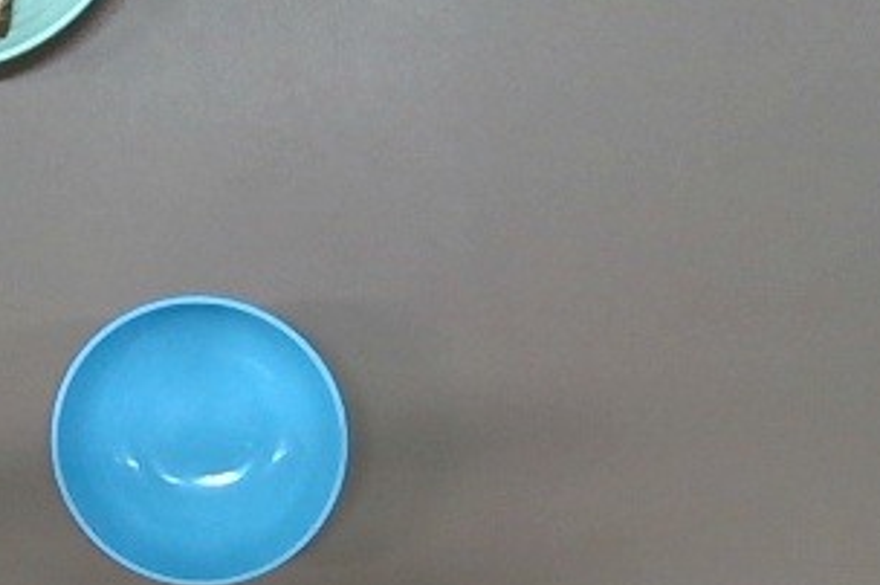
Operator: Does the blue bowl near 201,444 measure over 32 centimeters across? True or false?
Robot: false
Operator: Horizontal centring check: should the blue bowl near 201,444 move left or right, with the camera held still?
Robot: right
